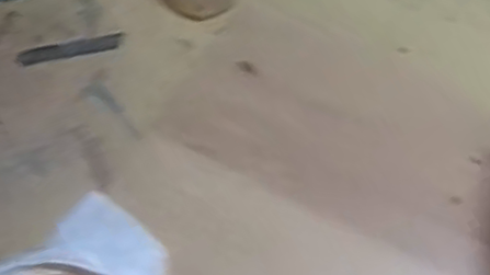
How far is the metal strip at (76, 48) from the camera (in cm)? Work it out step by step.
Edges: (15, 59), (122, 39)
True size ≈ 10.2 cm
Apparent size = √((122 - 15)² + (59 - 39)²) = 109 px
Focal length ≈ 730 px
Depth = focal length · true size / apparent size = 730 · 10.2 / 109 = 68.3 cm
